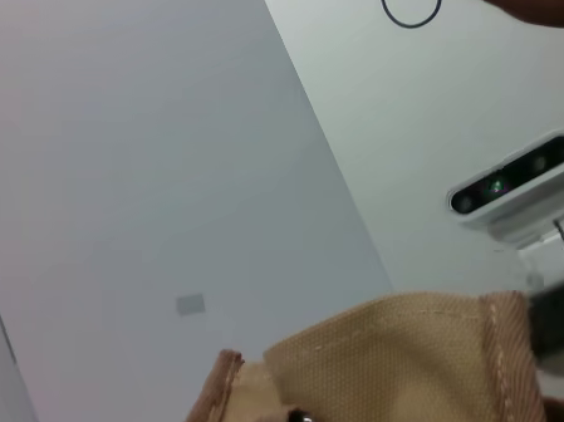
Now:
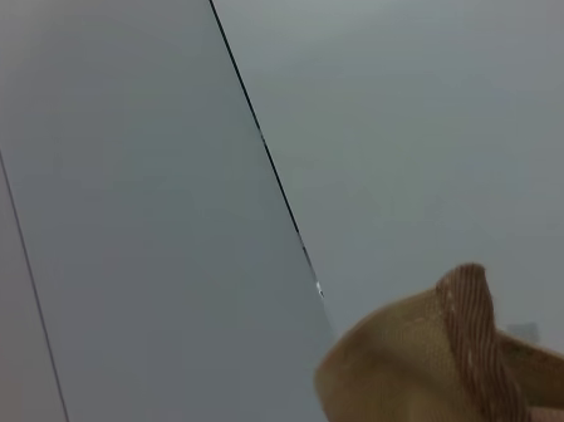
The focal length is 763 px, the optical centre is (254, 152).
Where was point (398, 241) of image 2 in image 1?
[70, 217]
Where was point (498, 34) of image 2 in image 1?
[174, 7]
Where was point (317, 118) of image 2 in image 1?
out of view
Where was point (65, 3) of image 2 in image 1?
out of view
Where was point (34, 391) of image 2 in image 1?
out of view
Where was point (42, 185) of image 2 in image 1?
out of view
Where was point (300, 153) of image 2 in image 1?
out of view
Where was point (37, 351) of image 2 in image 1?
out of view
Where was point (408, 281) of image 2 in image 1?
[79, 259]
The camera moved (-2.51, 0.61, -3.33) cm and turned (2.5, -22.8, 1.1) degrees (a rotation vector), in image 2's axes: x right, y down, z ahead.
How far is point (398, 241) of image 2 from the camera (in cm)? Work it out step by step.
Same point in image 1: (70, 217)
Lens distortion: small
With the camera's turn undone = (70, 217) rotated by (-2.5, 22.8, -1.1) degrees = (380, 250)
Parallax in x = 380 - 398 = -18 px
Pixels from centre = 380 - 254 = 126 px
Depth = (focal length · move right - pixels from centre · move ahead) / parallax = (763 · (-2.51) - 126 · (-3.33)) / (-18) = (-1915.13 - (-419.58)) / (-18) = -1495.55 / (-18) = 83.1 cm
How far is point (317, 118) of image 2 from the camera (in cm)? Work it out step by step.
Same point in image 1: out of view, so can't triangulate
Depth ≈ 90.7 cm
